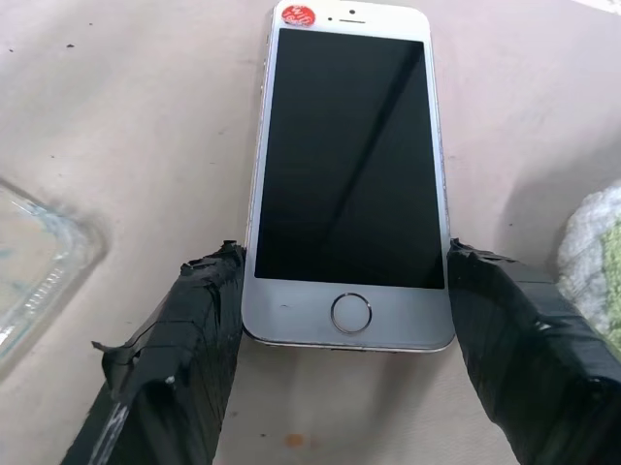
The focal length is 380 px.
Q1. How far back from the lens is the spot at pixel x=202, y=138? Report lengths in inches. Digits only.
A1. 4.7

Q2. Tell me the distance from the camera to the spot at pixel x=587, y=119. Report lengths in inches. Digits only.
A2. 4.9

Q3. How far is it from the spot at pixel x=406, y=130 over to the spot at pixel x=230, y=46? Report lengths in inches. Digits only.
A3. 2.7

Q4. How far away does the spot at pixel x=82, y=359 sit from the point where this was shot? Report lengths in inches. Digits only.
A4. 3.7

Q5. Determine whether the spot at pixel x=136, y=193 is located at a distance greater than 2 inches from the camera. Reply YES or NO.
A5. YES

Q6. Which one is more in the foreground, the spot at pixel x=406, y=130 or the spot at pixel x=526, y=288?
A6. spot at pixel x=526, y=288

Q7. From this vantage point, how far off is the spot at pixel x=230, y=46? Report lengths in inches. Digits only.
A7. 5.3

